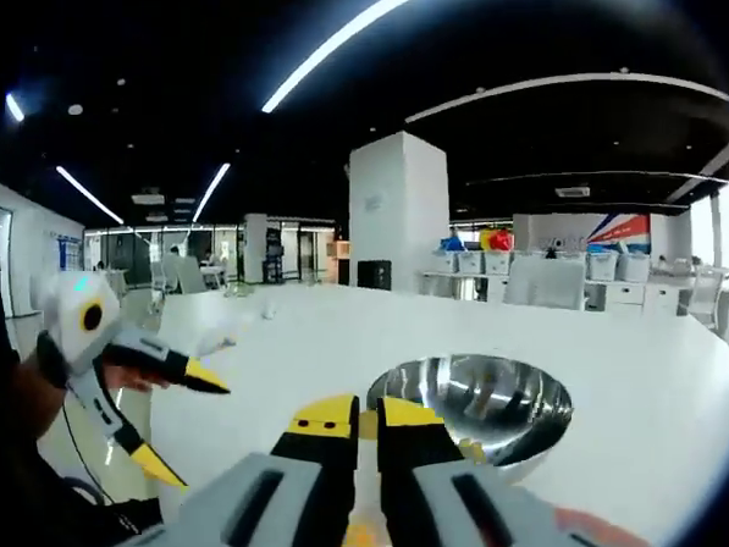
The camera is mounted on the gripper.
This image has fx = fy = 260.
### Distance from camera to the surface at column 175, row 398: does it exceed 0.51 m? True or false?
false

### Distance from camera to the white pillar at column 401, row 210: does it exceed 5 m? True or false?
false

### Distance from camera to the bowl at column 473, row 399: does it exceed 0.1 m? True or false?
true

### Distance from camera to the surface at column 290, row 248: does it exceed 9.4 m? True or false?
false

### Distance from camera to the surface at column 327, row 108: does it exceed 1.9 m? True or false?
true

### Distance from camera to the surface at column 414, row 133: does it exceed 5 m? True or false?
false

### How much distance lies between the surface at column 290, row 248 and the white pillar at column 401, row 210, point to point, in m?
4.23 m

